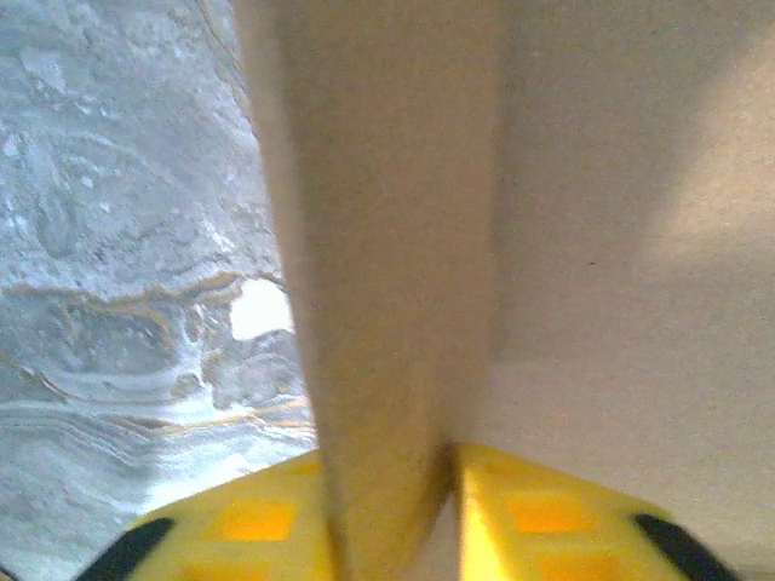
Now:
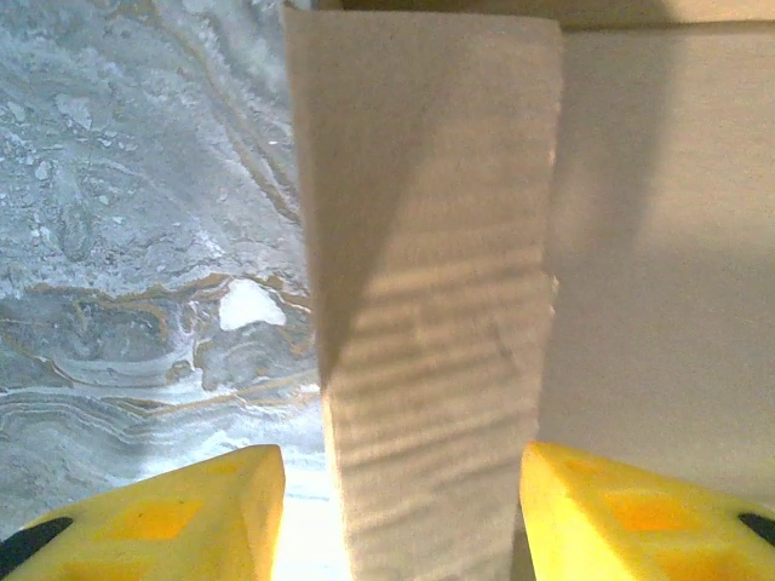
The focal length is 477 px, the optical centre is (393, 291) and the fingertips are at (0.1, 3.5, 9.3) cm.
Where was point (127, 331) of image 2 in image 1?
[124, 339]
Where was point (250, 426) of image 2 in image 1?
[270, 450]
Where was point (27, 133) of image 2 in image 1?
out of view
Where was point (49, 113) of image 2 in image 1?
[12, 71]
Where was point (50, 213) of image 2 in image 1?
[24, 198]
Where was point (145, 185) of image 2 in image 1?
[136, 163]
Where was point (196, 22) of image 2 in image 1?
out of view
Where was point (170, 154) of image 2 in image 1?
[163, 123]
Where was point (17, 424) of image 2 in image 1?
[7, 441]
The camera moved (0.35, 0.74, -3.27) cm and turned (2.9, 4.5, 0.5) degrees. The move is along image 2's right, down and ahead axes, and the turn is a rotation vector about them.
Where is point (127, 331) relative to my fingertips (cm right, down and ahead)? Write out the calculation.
Same point in image 1: (124, 339)
Lens distortion: small
With the camera's turn undone = (124, 339) rotated by (-2.9, -4.5, -0.5) degrees = (71, 369)
Disparity in x = 71 - 127 = -56 px
Pixels from centre = 71 - 393 = -322 px
Depth = (focal length · move right - pixels from centre · move ahead) / disparity = (477 · 0.35 - (-322) · (-3.27)) / (-56) = (166.95 - 1052.94) / (-56) = -885.99 / (-56) = 15.8 cm
Right of the camera = (x - centre x) · depth / focal length = (127 - 393) · 15.8 / 477 = -8.8 cm
Down from the camera = (y - centre y) · depth / focal length = (331 - 291) · 15.8 / 477 = 1.3 cm
Offset = (right, down, depth) - fingertips = (-8.8, 1.3, 15.8) - (0.1, 3.5, 9.3) = (-8.9, -2.2, 6.5) cm
Is that point where the fingertips would close? no
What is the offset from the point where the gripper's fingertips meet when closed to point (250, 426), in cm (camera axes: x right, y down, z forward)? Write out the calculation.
Same point in image 1: (270, 450)
Lens distortion: small
With the camera's turn undone = (270, 450) rotated by (-2.9, -4.5, -0.5) degrees = (228, 483)
Disparity in y = 483 - 426 = 57 px
Pixels from centre = 483 - 291 = 192 px
Depth = (focal length · move down - pixels from centre · move ahead) / disparity = (477 · 0.74 - 192 · (-3.27)) / 57 = (352.98 - (-627.84)) / 57 = 980.82 / 57 = 17.2 cm
Right of the camera = (x - centre x) · depth / focal length = (250 - 393) · 17.2 / 477 = -5.2 cm
Down from the camera = (y - centre y) · depth / focal length = (426 - 291) · 17.2 / 477 = 4.9 cm
Offset = (right, down, depth) - fingertips = (-5.2, 4.9, 17.2) - (0.1, 3.5, 9.3) = (-5.3, 1.4, 7.9) cm
Is that point where the fingertips would close? no
